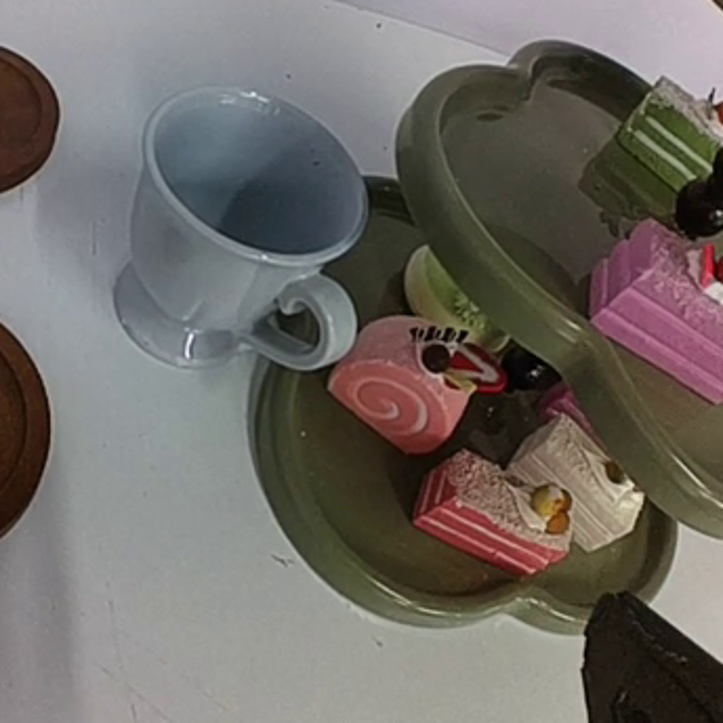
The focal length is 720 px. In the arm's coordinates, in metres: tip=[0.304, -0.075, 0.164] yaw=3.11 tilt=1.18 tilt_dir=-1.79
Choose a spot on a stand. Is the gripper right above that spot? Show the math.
Stand: at (520, 160)
Going straight down, the gripper lands at: (94, 708)
Gap right in the image ~ 0.110 m
Gap up in the image ~ 0.184 m
Image right, in the arm's axes = (cos(yaw), sin(yaw)) = (cos(3.11), sin(3.11)) = (-1.000, 0.032)
Image up, in the arm's axes = (-sin(yaw), cos(yaw)) = (-0.032, -1.000)
Move = gap right * image right + gap up * image up = 0.110 * (-1.000, 0.032) + 0.184 * (-0.032, -1.000) = (-0.116, -0.180) m
Goal = tip + move = (0.304, -0.075) + (-0.116, -0.180) = (0.188, -0.255) m
Length of the move = sqrt((-0.116)**2 + (-0.180)**2) = 0.214 m
Lined up (within 0.02 m)? 0.214 >= 0.02, so no
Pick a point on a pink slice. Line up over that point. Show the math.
Pink slice: at (684, 310)
Going straight down, the gripper lands at: (94, 708)
Gap right in the image ~ 0.144 m
Gap up in the image ~ 0.106 m
Image right, in the arm's axes = (cos(yaw), sin(yaw)) = (cos(3.11), sin(3.11)) = (-1.000, 0.032)
Image up, in the arm's axes = (-sin(yaw), cos(yaw)) = (-0.032, -1.000)
Move = gap right * image right + gap up * image up = 0.144 * (-1.000, 0.032) + 0.106 * (-0.032, -1.000) = (-0.147, -0.101) m
Goal = tip + move = (0.304, -0.075) + (-0.147, -0.101) = (0.157, -0.176) m
Length of the move = sqrt((-0.147)**2 + (-0.101)**2) = 0.178 m
Lined up before moving (within 0.02 m)? 0.178 >= 0.02, so no
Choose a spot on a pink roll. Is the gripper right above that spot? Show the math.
Pink roll: at (404, 387)
Going straight down, the gripper lands at: (94, 708)
Gap right in the image ~ 0.109 m
Gap up in the image ~ 0.137 m
Image right, in the arm's axes = (cos(yaw), sin(yaw)) = (cos(3.11), sin(3.11)) = (-1.000, 0.032)
Image up, in the arm's axes = (-sin(yaw), cos(yaw)) = (-0.032, -1.000)
Move = gap right * image right + gap up * image up = 0.109 * (-1.000, 0.032) + 0.137 * (-0.032, -1.000) = (-0.113, -0.134) m
Goal = tip + move = (0.304, -0.075) + (-0.113, -0.134) = (0.191, -0.209) m
Length of the move = sqrt((-0.113)**2 + (-0.134)**2) = 0.175 m
Lined up (within 0.02 m)? 0.175 >= 0.02, so no
